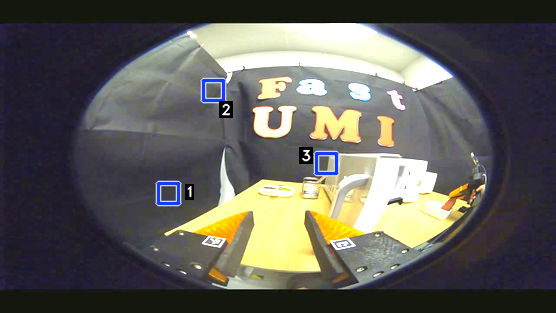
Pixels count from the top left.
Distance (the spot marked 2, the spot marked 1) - 88 centimeters.
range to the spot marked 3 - 92 centimeters.
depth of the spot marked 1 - 57 centimeters.
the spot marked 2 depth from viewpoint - 87 centimeters.
